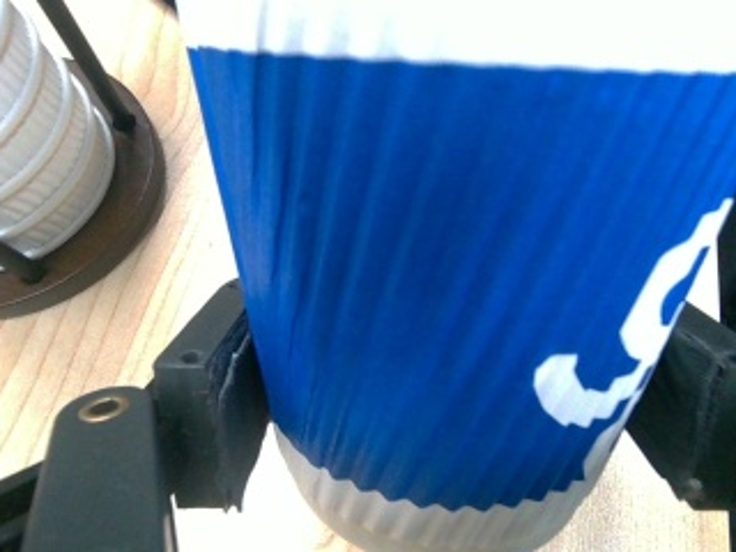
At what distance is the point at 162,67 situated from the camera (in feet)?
0.711

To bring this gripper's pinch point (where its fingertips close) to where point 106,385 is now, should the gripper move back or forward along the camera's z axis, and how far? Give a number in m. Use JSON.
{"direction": "forward", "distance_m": 0.053}

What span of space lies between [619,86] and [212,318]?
0.065 m

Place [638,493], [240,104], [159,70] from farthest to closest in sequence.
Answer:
[159,70] → [638,493] → [240,104]

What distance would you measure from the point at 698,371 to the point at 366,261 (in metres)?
0.052

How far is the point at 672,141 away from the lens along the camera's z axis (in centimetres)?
4.1

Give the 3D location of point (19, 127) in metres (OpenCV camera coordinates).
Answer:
(-0.095, -0.040, 0.138)

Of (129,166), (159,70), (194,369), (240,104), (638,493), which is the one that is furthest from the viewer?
(159,70)

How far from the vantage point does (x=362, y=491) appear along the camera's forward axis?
6.9cm

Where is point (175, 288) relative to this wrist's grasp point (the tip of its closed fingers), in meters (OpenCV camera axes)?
(-0.082, -0.003, 0.066)

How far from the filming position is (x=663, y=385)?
0.074 m

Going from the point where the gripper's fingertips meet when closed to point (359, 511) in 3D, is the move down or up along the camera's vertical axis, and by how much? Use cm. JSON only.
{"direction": "down", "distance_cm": 2.7}

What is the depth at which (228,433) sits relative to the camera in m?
0.071

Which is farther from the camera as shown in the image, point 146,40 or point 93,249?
point 146,40

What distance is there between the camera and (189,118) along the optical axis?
207 mm

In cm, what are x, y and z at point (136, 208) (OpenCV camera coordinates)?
(-8.2, -2.4, 17.9)

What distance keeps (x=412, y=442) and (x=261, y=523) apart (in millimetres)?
113

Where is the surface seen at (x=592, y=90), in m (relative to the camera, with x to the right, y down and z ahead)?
(0.017, -0.014, 0.037)

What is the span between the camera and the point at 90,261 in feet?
0.563

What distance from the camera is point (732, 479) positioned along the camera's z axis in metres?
0.069

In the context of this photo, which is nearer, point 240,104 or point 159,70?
point 240,104

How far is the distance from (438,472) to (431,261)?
1.23 inches

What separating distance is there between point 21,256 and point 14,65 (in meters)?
0.057

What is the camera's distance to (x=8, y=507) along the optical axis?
0.204 feet

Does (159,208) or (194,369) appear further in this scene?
(159,208)

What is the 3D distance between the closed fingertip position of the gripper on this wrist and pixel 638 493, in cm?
10.4
